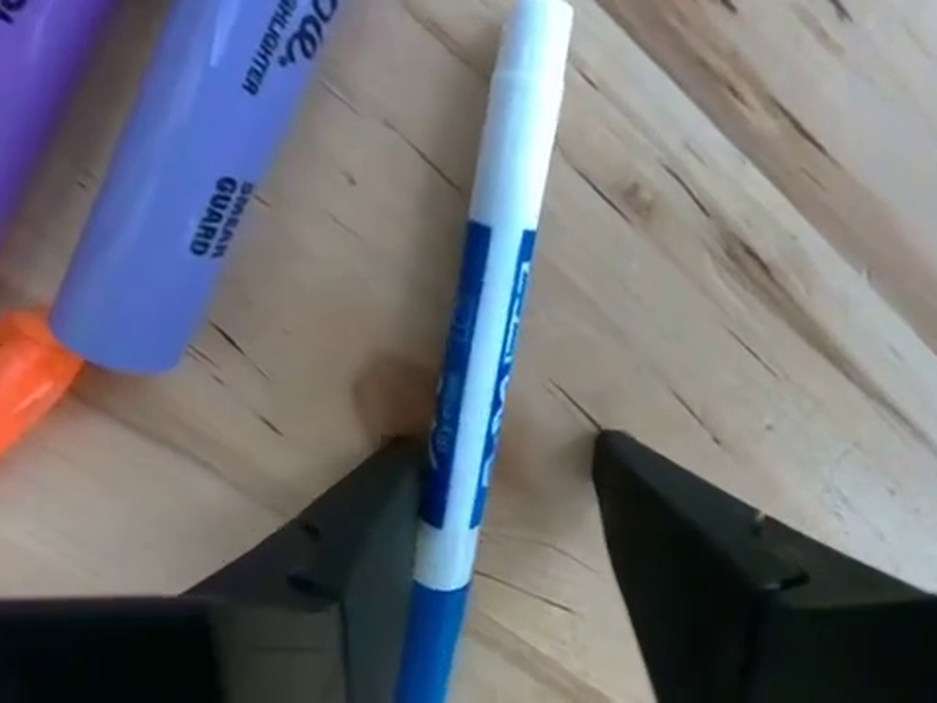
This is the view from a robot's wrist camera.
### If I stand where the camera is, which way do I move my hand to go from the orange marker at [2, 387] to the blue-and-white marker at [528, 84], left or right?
right

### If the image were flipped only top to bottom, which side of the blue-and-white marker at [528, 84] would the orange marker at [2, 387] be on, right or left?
left

